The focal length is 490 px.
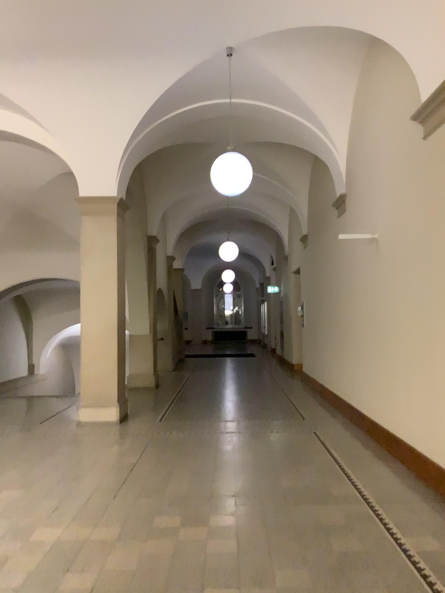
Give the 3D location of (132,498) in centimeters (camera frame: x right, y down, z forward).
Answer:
(-72, 168, 398)

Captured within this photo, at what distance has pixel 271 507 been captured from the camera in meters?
3.78

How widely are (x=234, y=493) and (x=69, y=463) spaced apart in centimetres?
177

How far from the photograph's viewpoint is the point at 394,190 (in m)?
4.98

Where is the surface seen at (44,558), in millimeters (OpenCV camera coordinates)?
(-1089, 1647, 3018)

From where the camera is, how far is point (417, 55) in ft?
13.5

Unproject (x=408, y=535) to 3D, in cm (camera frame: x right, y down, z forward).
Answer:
(125, 165, 331)

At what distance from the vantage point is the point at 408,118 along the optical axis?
4625mm

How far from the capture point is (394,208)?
4984 mm

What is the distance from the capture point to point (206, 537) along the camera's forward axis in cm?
330

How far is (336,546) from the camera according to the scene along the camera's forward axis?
10.3 ft

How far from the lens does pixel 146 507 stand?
3.79 metres

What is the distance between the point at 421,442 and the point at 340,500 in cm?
139

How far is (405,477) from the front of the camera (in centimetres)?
447
